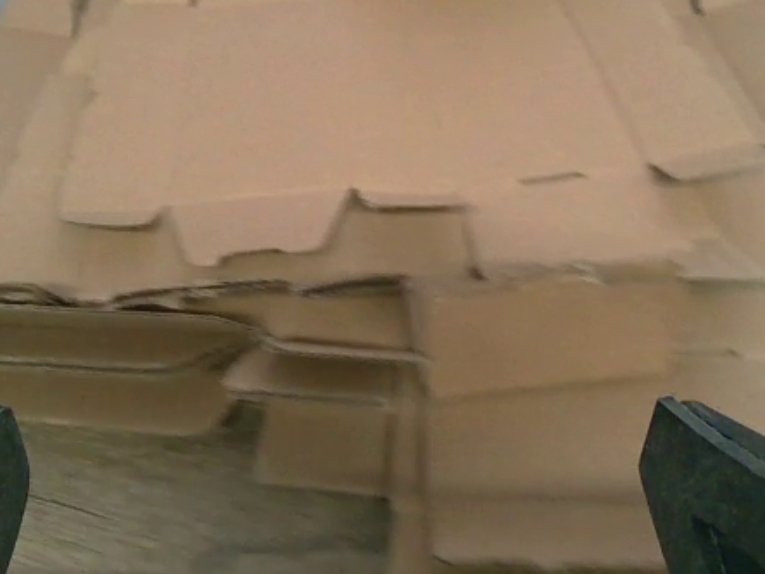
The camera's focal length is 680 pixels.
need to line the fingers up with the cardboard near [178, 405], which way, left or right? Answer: Left
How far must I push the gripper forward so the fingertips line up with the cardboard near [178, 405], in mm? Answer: 118 mm
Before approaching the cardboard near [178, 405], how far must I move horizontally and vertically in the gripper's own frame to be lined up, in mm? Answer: Left by 55 mm, then down by 98 mm
